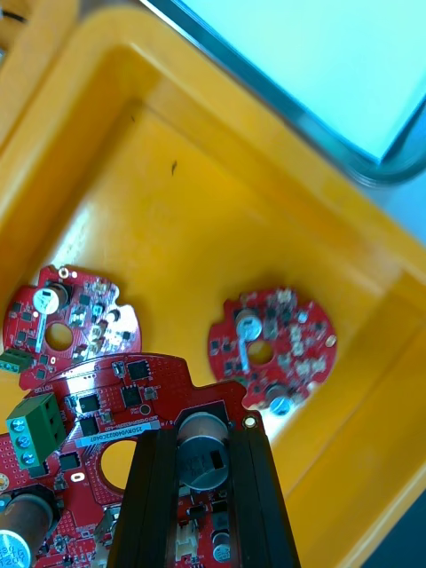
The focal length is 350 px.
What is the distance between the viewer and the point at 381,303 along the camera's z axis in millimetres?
260

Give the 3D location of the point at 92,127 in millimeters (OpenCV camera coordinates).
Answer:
(-58, -76, 179)

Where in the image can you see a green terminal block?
[35,429]

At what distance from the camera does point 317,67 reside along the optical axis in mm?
215

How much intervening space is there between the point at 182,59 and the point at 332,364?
209 mm

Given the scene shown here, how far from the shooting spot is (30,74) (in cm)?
14.1

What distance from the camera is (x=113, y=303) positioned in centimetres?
22.1

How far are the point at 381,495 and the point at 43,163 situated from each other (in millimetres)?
282

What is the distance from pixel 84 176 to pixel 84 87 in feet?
0.23

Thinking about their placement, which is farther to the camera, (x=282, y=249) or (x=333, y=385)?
(x=333, y=385)

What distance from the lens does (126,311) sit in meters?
0.22

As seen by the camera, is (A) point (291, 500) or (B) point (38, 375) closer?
(B) point (38, 375)

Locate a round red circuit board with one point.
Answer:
(134, 390)

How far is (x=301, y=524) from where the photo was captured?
0.859 feet

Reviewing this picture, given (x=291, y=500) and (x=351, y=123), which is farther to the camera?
(x=291, y=500)

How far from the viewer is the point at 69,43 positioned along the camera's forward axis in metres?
0.14

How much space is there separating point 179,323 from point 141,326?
0.085 feet

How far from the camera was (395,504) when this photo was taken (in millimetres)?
220

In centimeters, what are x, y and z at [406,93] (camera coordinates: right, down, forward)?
(13.1, -11.8, 22.5)
